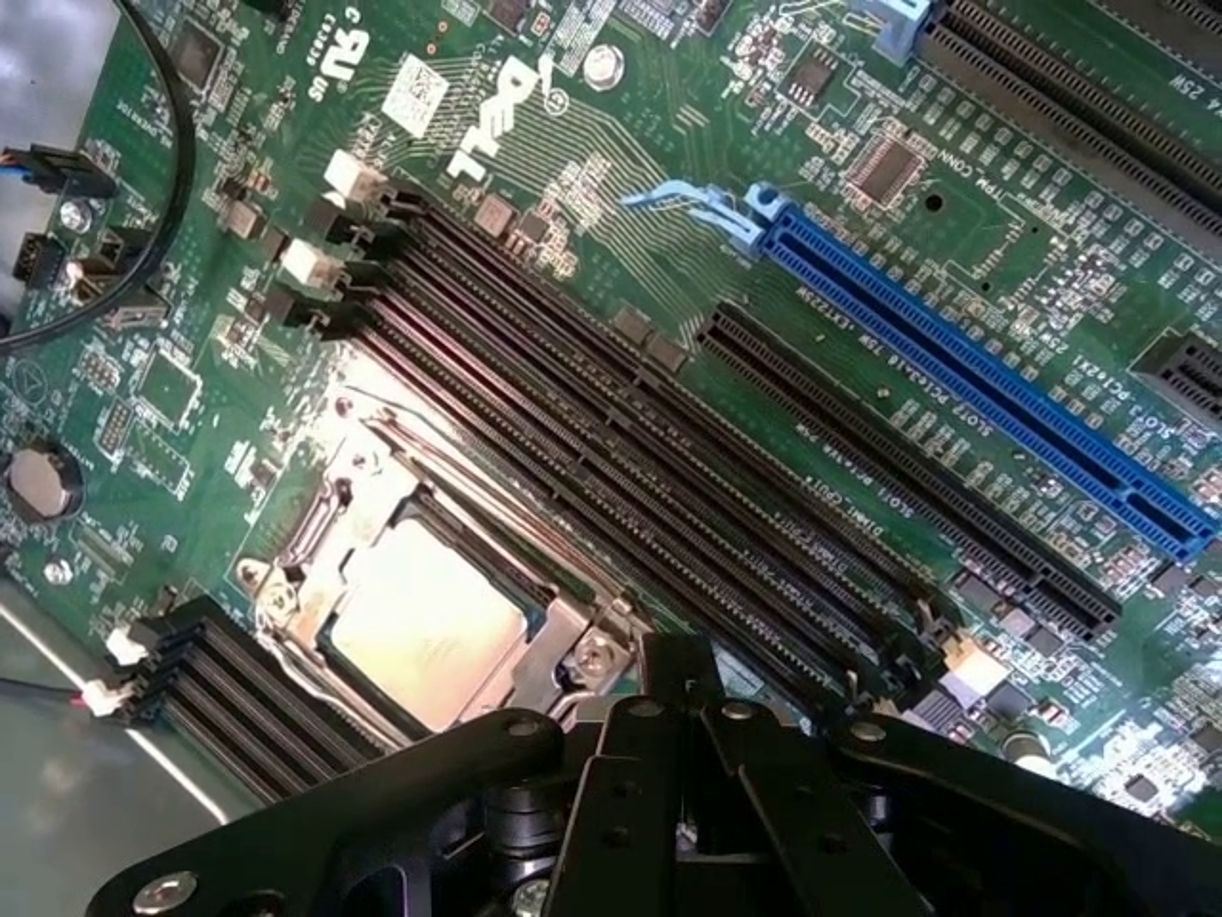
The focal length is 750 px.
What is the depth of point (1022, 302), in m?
0.132
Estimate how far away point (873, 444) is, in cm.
13.3
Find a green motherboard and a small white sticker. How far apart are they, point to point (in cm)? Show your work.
Green motherboard: at (184, 415), depth: about 19.2 cm
Small white sticker: at (413, 100), depth: about 15.7 cm
Gap across the image: about 9.4 cm
Depth gap = 19.2 - 15.7 = 3.5 cm
Distance = sqrt(gap across the image^2 + depth gap^2) = sqrt(9.4^2 + 3.5^2) = 10.0 cm
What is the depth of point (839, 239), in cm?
13.9
